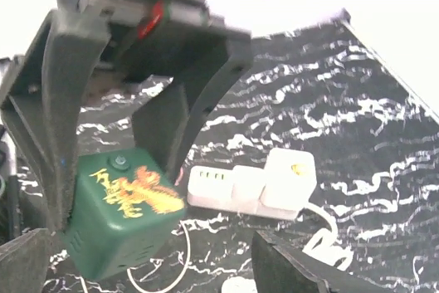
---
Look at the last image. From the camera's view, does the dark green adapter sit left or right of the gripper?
left
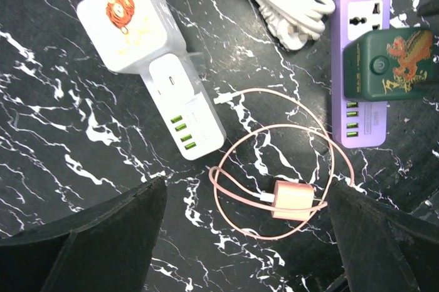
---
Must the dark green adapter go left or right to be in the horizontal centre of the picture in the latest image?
left
